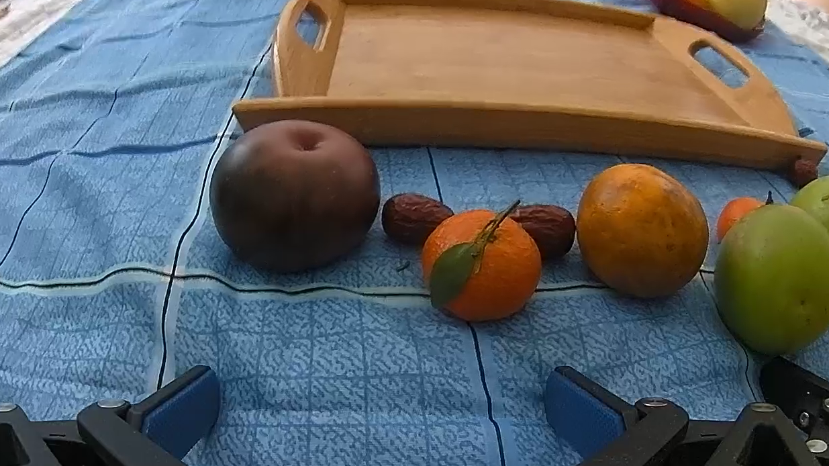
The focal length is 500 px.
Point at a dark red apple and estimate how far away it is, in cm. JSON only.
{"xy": [296, 191], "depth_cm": 16.6}
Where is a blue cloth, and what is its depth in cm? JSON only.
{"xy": [39, 257], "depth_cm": 19.0}
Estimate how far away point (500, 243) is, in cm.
15.9
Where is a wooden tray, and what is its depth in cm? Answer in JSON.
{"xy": [401, 66], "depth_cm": 31.5}
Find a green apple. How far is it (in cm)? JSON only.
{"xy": [781, 285], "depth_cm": 13.4}
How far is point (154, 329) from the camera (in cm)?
16.0
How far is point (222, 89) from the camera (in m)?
0.297
